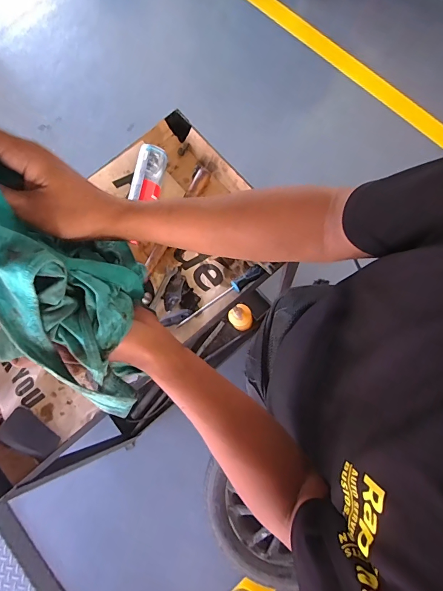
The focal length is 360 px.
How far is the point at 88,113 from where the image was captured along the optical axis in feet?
6.21

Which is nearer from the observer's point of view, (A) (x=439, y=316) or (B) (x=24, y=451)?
(A) (x=439, y=316)

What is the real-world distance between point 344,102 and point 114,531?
2283 mm

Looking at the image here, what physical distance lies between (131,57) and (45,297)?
2140 mm

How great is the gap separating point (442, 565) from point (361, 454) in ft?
0.27

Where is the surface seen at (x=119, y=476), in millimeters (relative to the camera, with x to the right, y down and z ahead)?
(-426, 757, 1488)

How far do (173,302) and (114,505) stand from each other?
1160mm

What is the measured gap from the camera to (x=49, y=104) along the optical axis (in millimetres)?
1797

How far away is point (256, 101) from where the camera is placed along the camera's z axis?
6.744 ft

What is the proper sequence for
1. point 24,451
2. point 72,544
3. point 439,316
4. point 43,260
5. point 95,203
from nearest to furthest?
1. point 439,316
2. point 43,260
3. point 95,203
4. point 24,451
5. point 72,544

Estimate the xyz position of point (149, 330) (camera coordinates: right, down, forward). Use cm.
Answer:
(-7.3, 3.6, 36.5)

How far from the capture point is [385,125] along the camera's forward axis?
1.82m

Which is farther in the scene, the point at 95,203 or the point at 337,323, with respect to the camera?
the point at 337,323

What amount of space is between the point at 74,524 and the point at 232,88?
7.520ft

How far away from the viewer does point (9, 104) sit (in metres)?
1.74

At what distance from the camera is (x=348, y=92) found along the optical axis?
1.82 m

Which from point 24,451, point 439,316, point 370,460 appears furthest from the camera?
point 24,451

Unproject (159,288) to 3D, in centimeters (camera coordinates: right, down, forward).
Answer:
(-13.8, -1.5, 79.1)

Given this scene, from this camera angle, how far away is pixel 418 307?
254mm

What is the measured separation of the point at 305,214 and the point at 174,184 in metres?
0.52

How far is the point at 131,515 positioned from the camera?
148.1cm

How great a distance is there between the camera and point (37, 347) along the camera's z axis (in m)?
0.32
